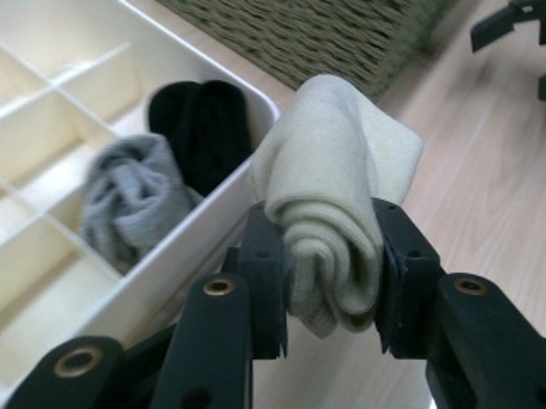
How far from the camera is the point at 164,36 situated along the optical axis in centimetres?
22.1

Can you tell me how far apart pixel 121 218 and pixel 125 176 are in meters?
0.023

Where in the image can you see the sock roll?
(335,212)

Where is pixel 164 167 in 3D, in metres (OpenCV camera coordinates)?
(-0.052, -0.018, 0.181)

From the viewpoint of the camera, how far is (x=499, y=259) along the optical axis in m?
0.270

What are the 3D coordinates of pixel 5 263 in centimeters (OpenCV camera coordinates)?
(-12.8, 2.8, 18.2)

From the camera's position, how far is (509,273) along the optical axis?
0.265 m

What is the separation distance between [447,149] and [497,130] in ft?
0.219

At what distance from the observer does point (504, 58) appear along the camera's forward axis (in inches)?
15.59

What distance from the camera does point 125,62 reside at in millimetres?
252

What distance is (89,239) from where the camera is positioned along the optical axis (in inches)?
7.05

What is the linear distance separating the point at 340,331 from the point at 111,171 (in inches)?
6.20

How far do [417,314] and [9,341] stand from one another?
21.2cm

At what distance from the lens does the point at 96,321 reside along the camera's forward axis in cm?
14.5

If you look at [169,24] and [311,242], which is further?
[169,24]

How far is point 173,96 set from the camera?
0.213 m

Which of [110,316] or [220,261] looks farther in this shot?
[220,261]

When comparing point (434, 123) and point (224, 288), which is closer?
point (224, 288)
